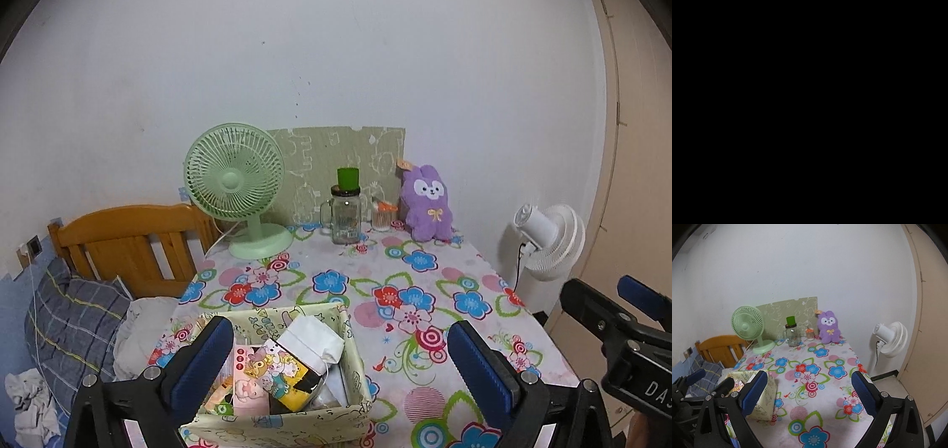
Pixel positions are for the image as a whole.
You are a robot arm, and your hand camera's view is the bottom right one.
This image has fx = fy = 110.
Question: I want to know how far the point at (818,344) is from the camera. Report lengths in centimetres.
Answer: 66.1 cm

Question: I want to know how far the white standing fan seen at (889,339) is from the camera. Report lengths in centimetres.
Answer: 59.9 cm

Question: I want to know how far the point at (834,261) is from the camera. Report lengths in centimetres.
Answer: 54.8 cm

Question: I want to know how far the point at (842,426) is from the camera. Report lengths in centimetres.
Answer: 22.1 cm

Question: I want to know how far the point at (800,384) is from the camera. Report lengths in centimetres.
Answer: 39.7 cm

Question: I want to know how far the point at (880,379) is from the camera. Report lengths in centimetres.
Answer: 109.8 cm

